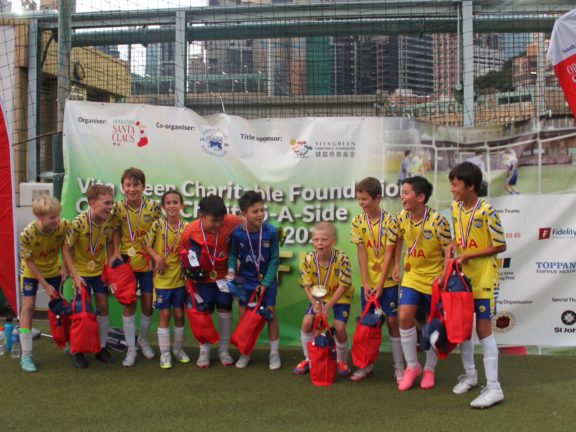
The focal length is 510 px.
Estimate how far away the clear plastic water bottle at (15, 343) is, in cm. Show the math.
Endpoints: (16, 325), (16, 358)
Physical span: about 26.2 cm
Apparent span = 358 - 325 = 33 px
Depth = focal length * physical span / apparent span = 510 * 26.2 / 33 = 404.9 cm
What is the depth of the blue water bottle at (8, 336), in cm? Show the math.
Endpoints: (11, 315), (7, 351)
Physical span: about 28.8 cm
Apparent span = sqrt((11 - 7)^2 + (351 - 315)^2) = 36 px
Depth = focal length * physical span / apparent span = 510 * 28.8 / 36 = 408.0 cm
